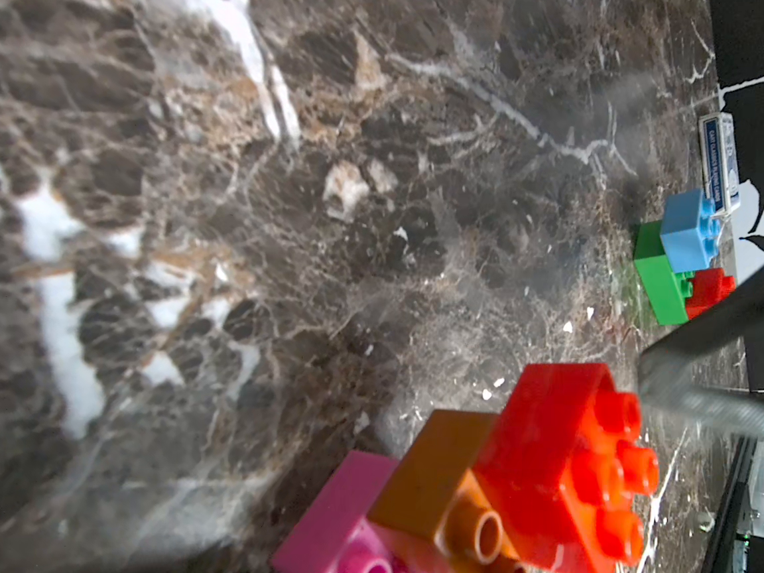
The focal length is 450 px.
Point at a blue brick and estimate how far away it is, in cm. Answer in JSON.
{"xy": [692, 229], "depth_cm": 25.6}
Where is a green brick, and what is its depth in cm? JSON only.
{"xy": [670, 289], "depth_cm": 29.6}
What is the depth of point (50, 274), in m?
0.07
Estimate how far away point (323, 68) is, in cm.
11.7
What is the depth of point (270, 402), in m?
0.10
